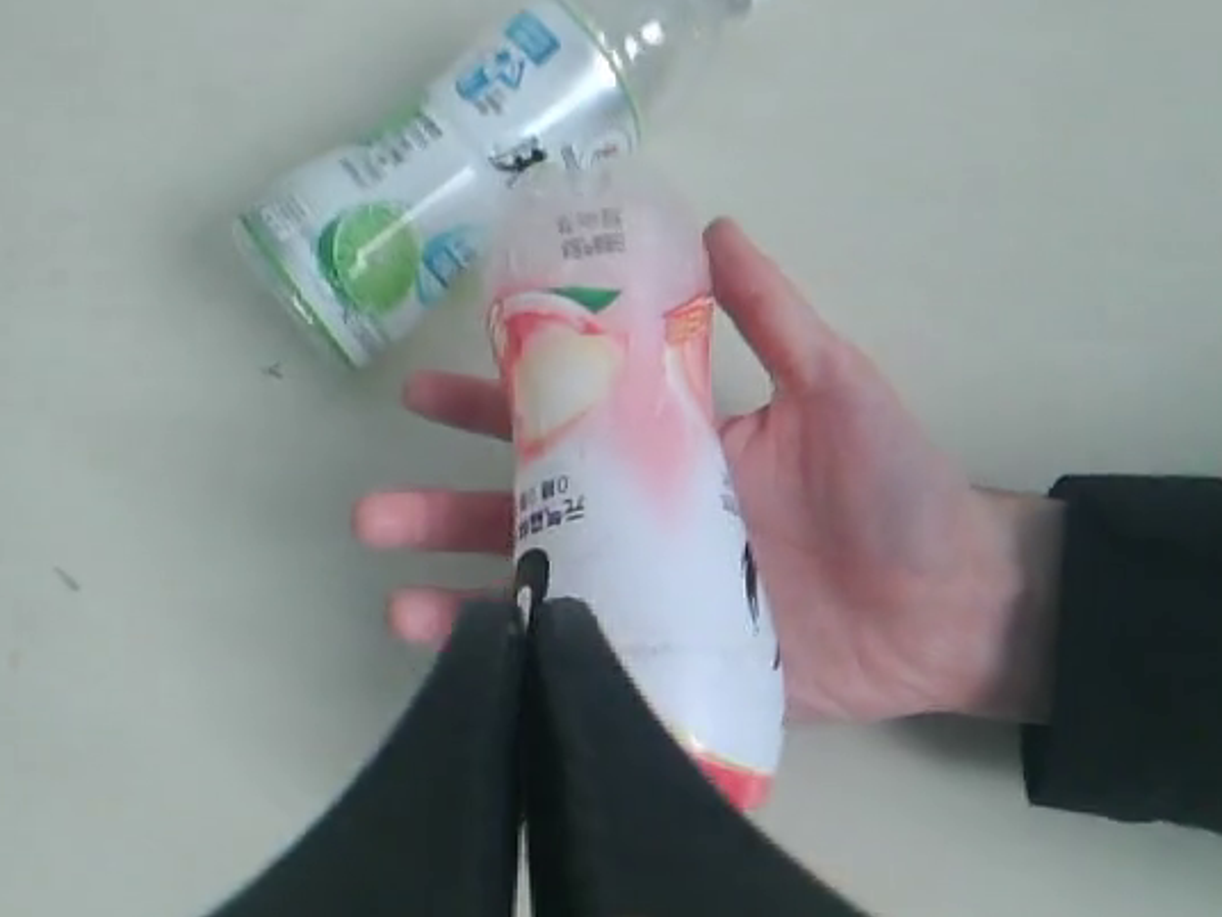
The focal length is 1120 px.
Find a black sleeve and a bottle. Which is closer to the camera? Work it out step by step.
Black sleeve: at (1145, 740), depth ≈ 26.5 cm
Bottle: at (365, 233), depth ≈ 38.9 cm
Comparison: 26.5 < 38.9
Closer to the camera: black sleeve
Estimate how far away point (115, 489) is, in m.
0.429
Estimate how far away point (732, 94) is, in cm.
43.8
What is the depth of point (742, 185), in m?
0.423
